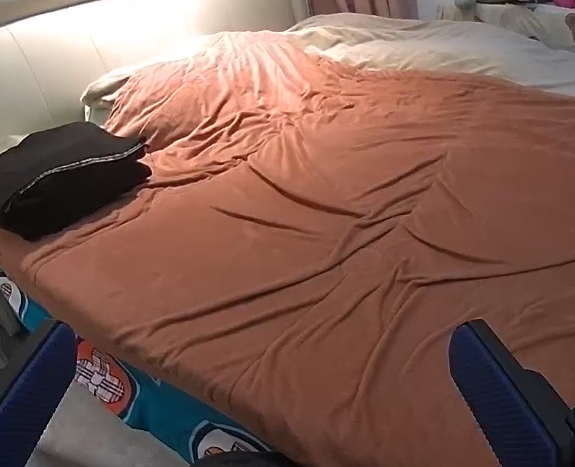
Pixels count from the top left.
Operator: Estimate depth: the spot at (219, 131).
Robot: About 0.954m.
Operator: For this image, determine the depth of the spot at (280, 257).
Robot: About 0.558m.
Operator: Along the camera's depth axis, how much farther is the spot at (82, 64) than the spot at (198, 292)?
Robot: About 0.691m.
Operator: How far from the camera would you say the spot at (459, 270) is?
Robot: About 0.487m.
Operator: Find the distance between the spot at (274, 163) and the camera.
Robot: About 0.797m.
Operator: Camera-to-spot at (171, 170) range?
Robot: About 0.836m.
